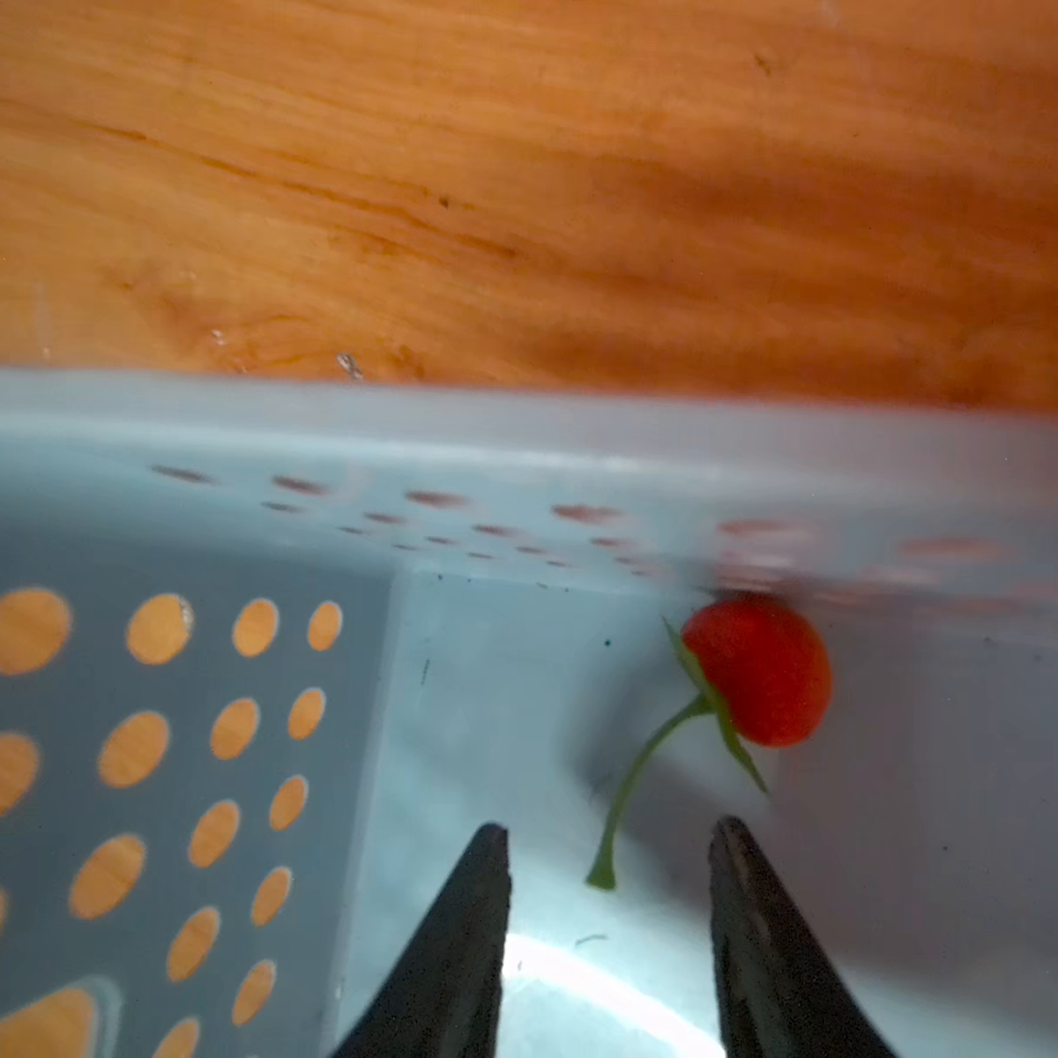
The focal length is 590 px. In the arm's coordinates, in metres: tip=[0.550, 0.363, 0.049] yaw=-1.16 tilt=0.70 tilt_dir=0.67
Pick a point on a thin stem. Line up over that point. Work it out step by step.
Thin stem: at (644, 770)
Spot straight below the gripper: (641, 823)
Error right in the picture ≈ 0.000 m
Error up in the picture ≈ 0.009 m
Picture right, in the arm's axes = (cos(yaw), sin(yaw)) = (cos(-1.16), sin(-1.16)) = (0.399, -0.917)
Picture up, in the arm's axes = (-sin(yaw), cos(yaw)) = (0.917, 0.399)
Move = error right * picture right + error up * picture up = 0.000 * (0.399, -0.917) + 0.009 * (0.917, 0.399) = (0.008, 0.004) m
Goal = tip + move = (0.550, 0.363) + (0.008, 0.004) = (0.558, 0.367) m
Distance to move = sqrt(0.008^2 + 0.004^2) = 0.009 m
Lined up before the move (within 0.02 m)? 0.009 < 0.02, so yes
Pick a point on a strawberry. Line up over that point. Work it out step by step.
Strawberry: at (763, 673)
Spot straight below the gripper: (641, 823)
Error right in the picture ≈ 0.024 m
Error up in the picture ≈ 0.027 m
Picture right, in the arm's axes = (cos(yaw), sin(yaw)) = (cos(-1.16), sin(-1.16)) = (0.399, -0.917)
Picture up, in the arm's axes = (-sin(yaw), cos(yaw)) = (0.917, 0.399)
Move = error right * picture right + error up * picture up = 0.024 * (0.399, -0.917) + 0.027 * (0.917, 0.399) = (0.034, -0.011) m
Goal = tip + move = (0.550, 0.363) + (0.034, -0.011) = (0.584, 0.352) m
Distance to move = sqrt(0.034^2 + (-0.011)^2) = 0.036 m
Lined up before the move (within 0.02 m)? 0.036 >= 0.02, so no
